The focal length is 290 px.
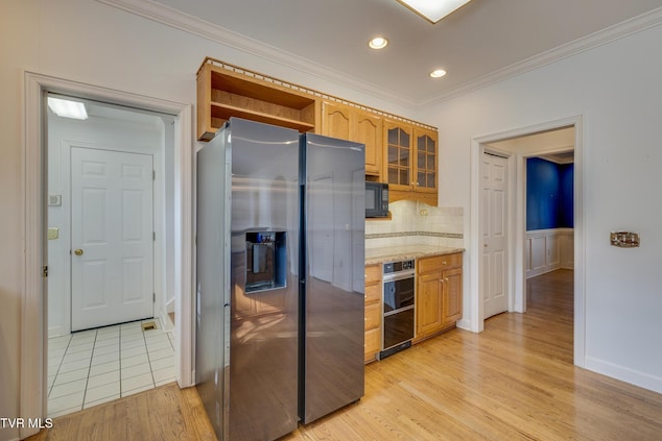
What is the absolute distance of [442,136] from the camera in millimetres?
3681

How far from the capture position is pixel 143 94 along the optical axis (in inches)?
81.9

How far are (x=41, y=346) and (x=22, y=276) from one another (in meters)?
0.47

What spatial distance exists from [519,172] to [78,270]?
19.1ft

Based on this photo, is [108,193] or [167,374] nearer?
[167,374]

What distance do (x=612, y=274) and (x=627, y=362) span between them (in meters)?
0.71

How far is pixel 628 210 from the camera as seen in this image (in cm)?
234

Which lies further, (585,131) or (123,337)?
(123,337)

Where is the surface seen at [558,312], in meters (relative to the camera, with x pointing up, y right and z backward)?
(-1.28, 3.17, -4.00)

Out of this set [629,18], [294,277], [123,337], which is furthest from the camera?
[123,337]

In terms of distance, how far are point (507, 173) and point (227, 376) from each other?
4232 millimetres

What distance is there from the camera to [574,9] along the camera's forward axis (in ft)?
6.91

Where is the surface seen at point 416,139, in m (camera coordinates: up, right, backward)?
(0.97, 1.01, -3.42)

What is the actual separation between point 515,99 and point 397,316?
2.56 meters

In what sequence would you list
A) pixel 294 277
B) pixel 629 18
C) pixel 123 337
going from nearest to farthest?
pixel 294 277 → pixel 629 18 → pixel 123 337

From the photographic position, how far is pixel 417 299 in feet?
9.71

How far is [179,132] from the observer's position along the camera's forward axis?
2.25 m

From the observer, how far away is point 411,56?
276cm

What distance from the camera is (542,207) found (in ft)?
21.1

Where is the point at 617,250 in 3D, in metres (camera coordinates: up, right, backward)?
(-0.25, 2.39, -2.39)

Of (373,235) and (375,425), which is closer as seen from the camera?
(375,425)

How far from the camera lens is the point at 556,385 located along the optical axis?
2.31 meters

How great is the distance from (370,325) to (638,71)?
302 centimetres
